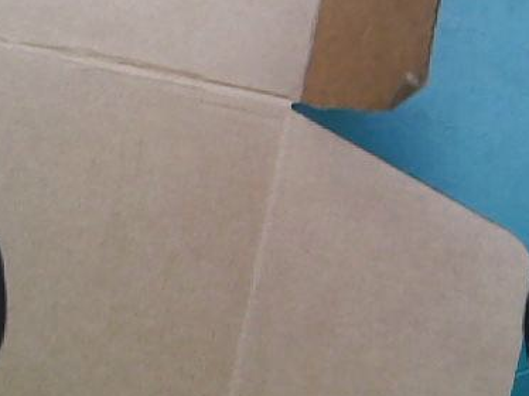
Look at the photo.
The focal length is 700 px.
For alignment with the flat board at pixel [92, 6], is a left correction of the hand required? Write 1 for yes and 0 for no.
1
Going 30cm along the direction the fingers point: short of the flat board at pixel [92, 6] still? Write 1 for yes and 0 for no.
0
